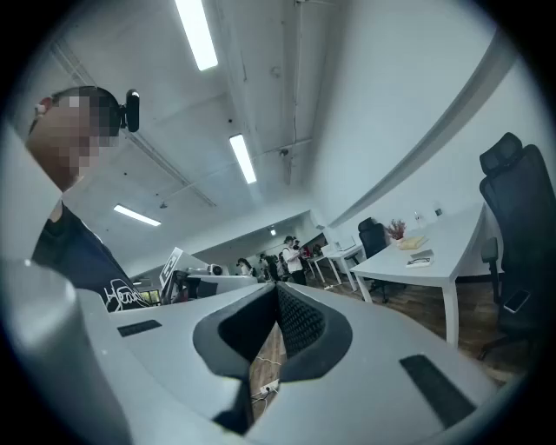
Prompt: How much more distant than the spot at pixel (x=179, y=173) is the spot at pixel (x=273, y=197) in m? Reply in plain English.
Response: 1.56 meters behind.

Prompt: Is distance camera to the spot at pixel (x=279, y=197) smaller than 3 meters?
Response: nope

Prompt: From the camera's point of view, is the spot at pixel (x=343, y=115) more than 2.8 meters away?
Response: nope

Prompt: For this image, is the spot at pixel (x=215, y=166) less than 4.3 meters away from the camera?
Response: yep

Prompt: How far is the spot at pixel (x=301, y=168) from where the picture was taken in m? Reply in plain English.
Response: Around 3.36 meters.

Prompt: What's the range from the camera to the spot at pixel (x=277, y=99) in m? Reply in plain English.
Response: Depth: 1.67 meters.

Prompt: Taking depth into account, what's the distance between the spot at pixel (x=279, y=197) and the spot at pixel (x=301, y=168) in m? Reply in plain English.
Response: Roughly 1.08 meters in a straight line.

